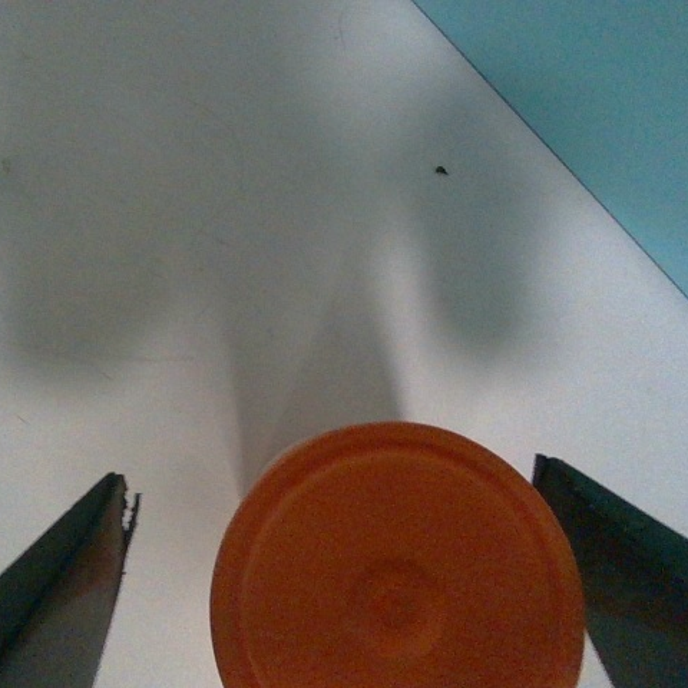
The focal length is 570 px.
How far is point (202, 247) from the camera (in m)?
0.15
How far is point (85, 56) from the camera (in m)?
0.17
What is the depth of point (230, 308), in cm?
15.1
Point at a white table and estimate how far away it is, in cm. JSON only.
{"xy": [89, 215], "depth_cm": 15.7}
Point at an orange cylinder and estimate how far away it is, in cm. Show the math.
Position in the image: (396, 575)
Opposite edges: (218, 555), (572, 555)
Span in the image = 572 - 218 = 354 px
Physical span ≈ 4.3 cm
Distance from the camera = focal length · physical span / span in the image = 570 · 4.3 / 354 = 6.9 cm
